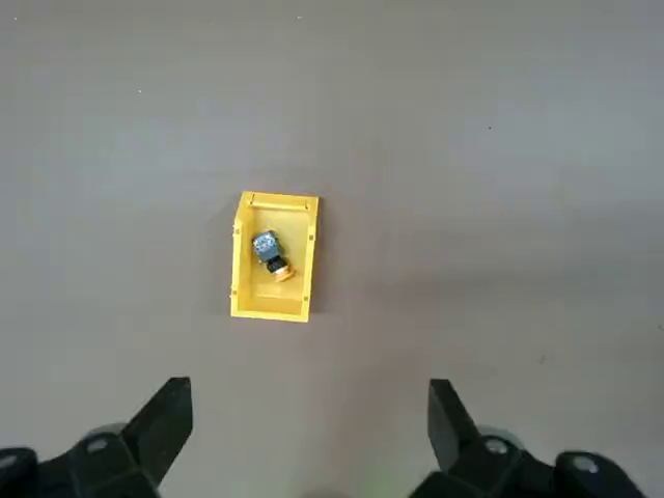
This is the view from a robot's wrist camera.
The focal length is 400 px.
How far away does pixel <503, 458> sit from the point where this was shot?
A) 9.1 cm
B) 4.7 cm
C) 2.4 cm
A

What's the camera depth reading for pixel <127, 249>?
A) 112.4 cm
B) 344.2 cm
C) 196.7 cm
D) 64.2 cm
D

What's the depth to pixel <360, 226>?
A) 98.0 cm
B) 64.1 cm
B

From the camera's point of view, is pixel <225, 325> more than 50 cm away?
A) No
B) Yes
B

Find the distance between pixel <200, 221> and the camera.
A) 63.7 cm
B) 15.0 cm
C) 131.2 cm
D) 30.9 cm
A

